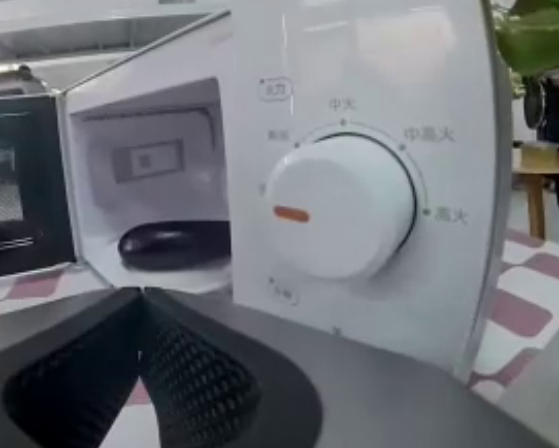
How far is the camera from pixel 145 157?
0.443m

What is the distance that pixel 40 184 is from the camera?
31.4cm

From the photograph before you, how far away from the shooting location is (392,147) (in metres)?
0.084

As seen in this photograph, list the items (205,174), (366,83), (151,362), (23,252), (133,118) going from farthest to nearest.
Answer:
(205,174)
(133,118)
(23,252)
(151,362)
(366,83)

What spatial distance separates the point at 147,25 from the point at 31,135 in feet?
3.703

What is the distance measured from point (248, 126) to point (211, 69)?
6.4cm

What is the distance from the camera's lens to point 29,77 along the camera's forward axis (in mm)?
1018

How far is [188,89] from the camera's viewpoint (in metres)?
0.189

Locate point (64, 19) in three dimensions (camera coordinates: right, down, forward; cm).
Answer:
(-77.7, -78.0, 81.9)

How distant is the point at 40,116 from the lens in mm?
286

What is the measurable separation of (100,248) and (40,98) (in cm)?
21.4

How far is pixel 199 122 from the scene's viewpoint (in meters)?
0.490

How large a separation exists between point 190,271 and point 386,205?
218 mm

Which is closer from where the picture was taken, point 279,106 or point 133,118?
point 279,106

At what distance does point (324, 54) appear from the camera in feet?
0.283

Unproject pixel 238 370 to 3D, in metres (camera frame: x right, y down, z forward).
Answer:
(-0.008, 0.036, 0.077)

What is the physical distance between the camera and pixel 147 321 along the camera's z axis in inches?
3.95

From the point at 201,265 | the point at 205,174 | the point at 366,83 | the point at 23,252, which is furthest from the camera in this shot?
the point at 205,174

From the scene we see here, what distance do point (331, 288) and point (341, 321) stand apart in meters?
0.012

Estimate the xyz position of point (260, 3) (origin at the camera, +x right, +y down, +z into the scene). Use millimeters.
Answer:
(-1, -73, 91)

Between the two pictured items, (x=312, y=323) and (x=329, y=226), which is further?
(x=312, y=323)

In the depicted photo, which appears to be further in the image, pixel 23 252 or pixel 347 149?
pixel 23 252

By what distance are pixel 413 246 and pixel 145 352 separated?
0.089 meters
